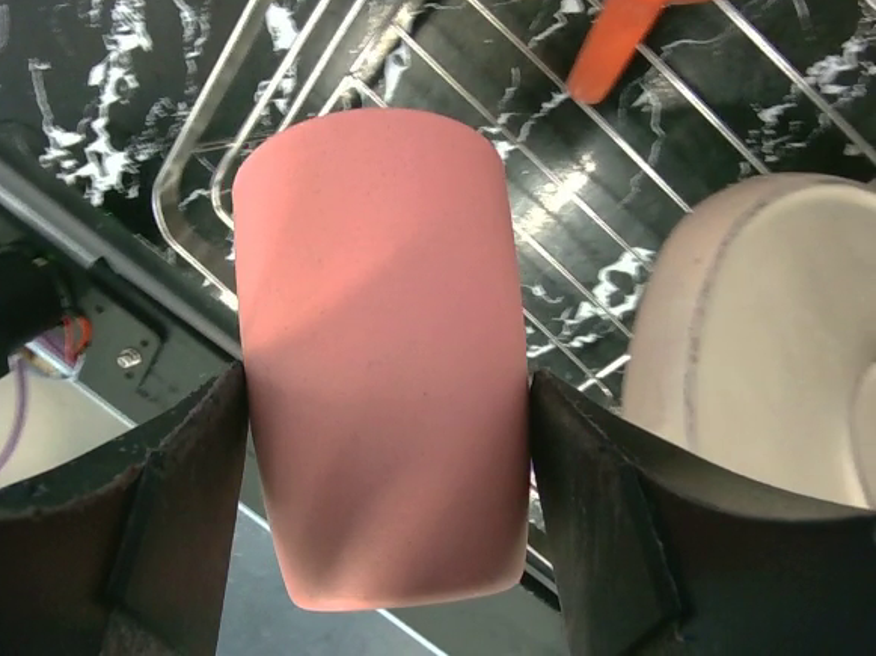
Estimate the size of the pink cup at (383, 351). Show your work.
Physical size ≈ 10.5 cm
Opposite edges: (361, 109), (407, 604)
Size in the image = √((407 − 361)² + (604 − 109)²) = 497 px
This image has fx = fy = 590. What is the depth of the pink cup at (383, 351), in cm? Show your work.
Depth = focal length × physical size ÷ size in the image = 590 × 10.5 ÷ 497 = 12.5 cm
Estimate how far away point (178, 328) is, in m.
0.419
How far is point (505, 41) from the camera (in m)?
0.271
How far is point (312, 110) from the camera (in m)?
0.315
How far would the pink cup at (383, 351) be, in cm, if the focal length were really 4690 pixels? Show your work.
Depth = focal length × physical size ÷ size in the image = 4690 × 10.5 ÷ 497 = 99.1 cm
